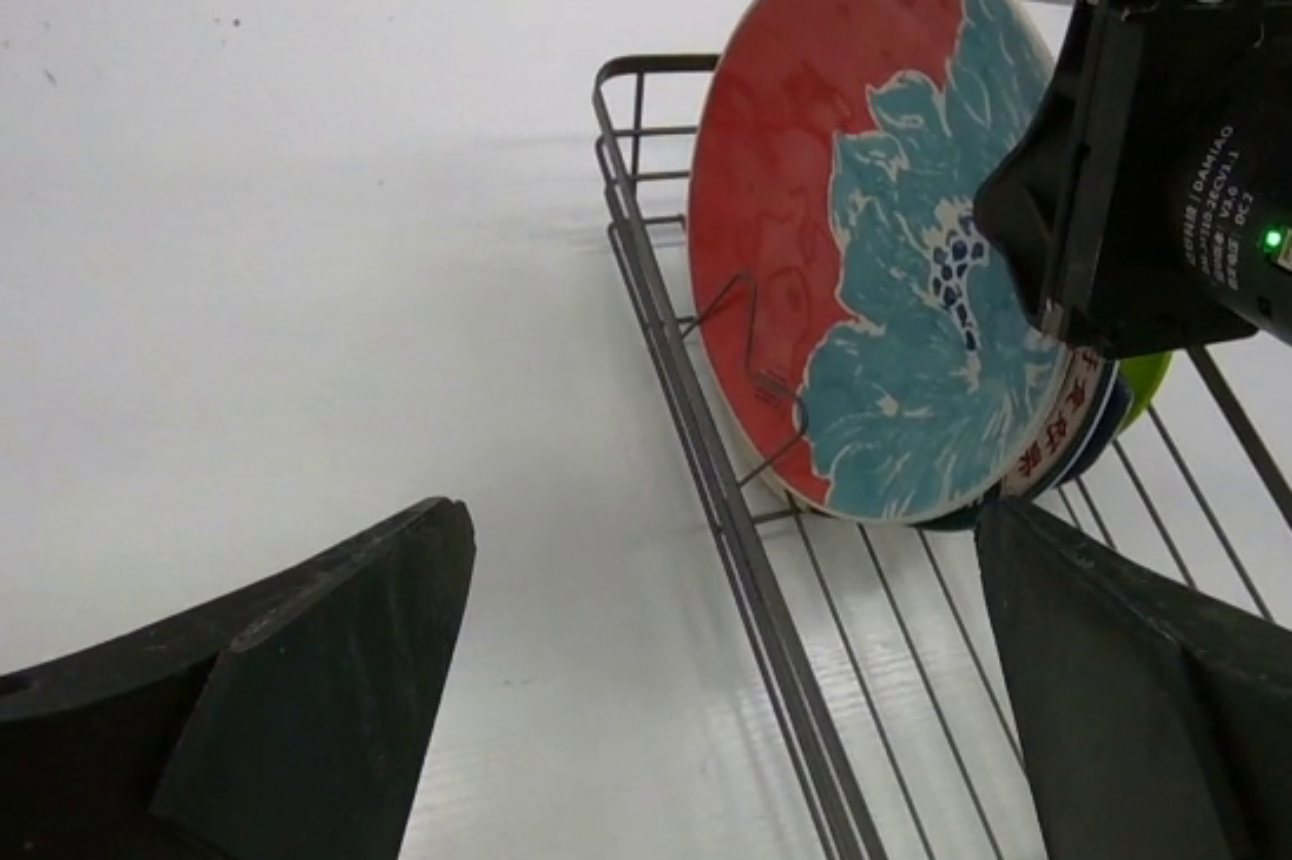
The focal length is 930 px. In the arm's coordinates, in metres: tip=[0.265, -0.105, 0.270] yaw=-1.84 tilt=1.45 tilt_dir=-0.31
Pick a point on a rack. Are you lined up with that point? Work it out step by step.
Rack: at (866, 632)
Spot straight below the gripper: (549, 782)
Gap right in the image ≈ 0.135 m
Gap up in the image ≈ 0.070 m
Image right, in the arm's axes = (cos(yaw), sin(yaw)) = (cos(-1.84), sin(-1.84)) = (-0.266, -0.964)
Image up, in the arm's axes = (-sin(yaw), cos(yaw)) = (0.964, -0.266)
Move = gap right * image right + gap up * image up = 0.135 * (-0.266, -0.964) + 0.070 * (0.964, -0.266) = (0.032, -0.149) m
New position = tip + move = (0.265, -0.105) + (0.032, -0.149) = (0.297, -0.254) m
Length of the move = sqrt(0.032^2 + (-0.149)^2) = 0.152 m
Lined up (within 0.02 m)? 0.152 >= 0.02, so no
